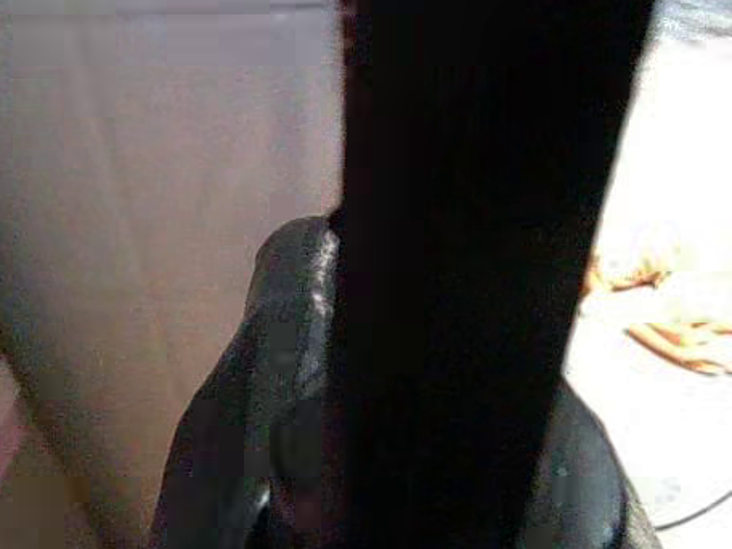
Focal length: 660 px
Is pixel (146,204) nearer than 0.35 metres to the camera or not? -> Nope
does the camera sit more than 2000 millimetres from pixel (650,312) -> Nope
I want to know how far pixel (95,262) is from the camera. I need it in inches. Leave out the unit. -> 21.3
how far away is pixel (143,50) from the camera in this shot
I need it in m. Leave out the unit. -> 0.427
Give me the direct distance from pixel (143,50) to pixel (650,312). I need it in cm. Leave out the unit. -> 105.2
